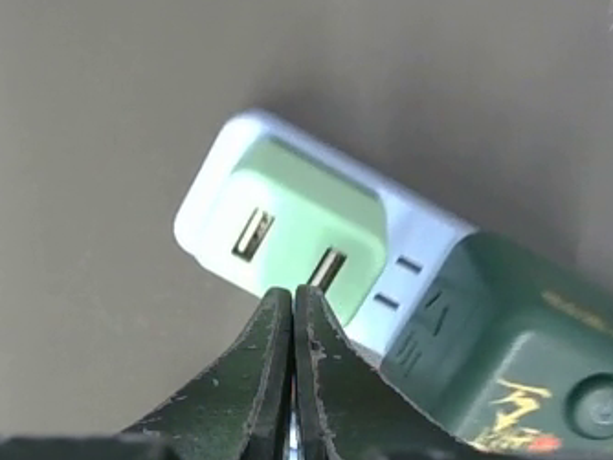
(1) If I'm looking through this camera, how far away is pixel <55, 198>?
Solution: I'd estimate 23.1 cm.
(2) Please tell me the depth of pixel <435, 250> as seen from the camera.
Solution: 20.3 cm or so.
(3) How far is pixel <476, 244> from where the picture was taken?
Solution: 19.2 cm or so.
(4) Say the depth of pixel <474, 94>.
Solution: Depth: 21.7 cm.
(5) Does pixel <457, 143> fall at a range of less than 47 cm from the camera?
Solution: yes
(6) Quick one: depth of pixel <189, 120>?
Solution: Depth: 22.2 cm.
